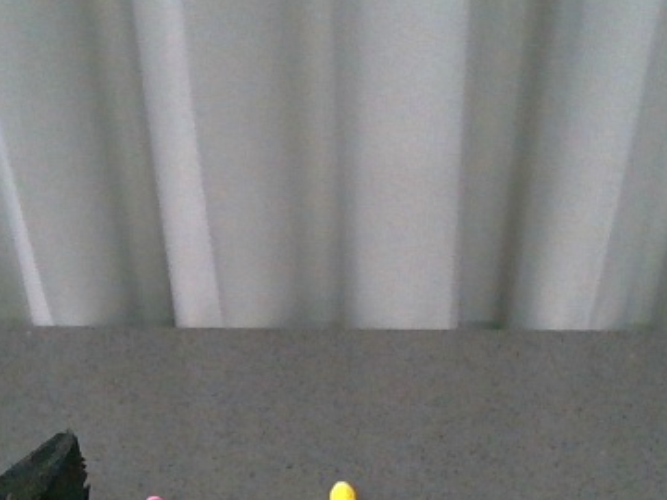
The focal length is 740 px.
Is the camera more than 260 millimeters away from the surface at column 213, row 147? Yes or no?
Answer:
yes
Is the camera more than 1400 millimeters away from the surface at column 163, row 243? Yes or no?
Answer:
no
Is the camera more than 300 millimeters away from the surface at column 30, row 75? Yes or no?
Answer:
yes
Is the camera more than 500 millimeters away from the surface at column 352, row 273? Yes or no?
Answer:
yes
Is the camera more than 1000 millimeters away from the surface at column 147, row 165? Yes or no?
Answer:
no
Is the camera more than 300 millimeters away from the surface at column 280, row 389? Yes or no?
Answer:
yes
